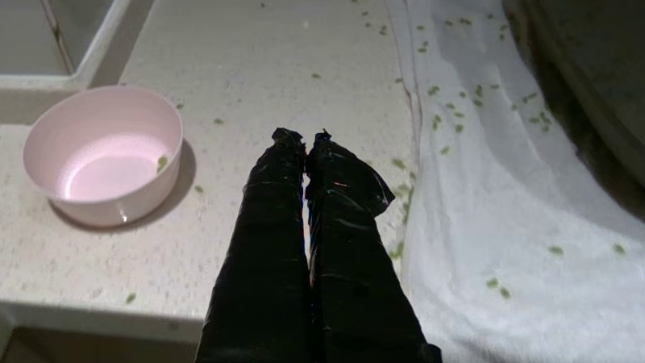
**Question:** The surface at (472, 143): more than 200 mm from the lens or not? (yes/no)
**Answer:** yes

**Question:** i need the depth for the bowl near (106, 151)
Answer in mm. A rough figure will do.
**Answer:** 427

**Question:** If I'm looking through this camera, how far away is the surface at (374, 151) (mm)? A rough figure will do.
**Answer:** 445

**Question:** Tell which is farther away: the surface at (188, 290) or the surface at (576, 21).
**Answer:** surface at (576, 21)

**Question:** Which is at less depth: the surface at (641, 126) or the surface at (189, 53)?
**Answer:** surface at (641, 126)

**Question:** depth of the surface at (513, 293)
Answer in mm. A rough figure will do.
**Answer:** 359

